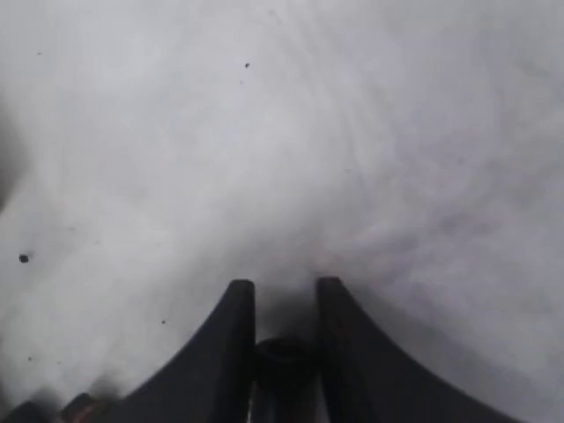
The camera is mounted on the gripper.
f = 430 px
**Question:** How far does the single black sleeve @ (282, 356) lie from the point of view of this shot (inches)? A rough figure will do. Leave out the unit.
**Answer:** 4

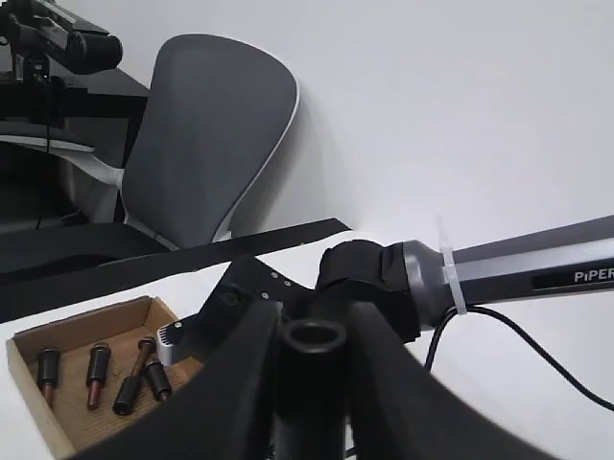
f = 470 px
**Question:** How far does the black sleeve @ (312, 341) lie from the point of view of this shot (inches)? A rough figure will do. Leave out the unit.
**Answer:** 4

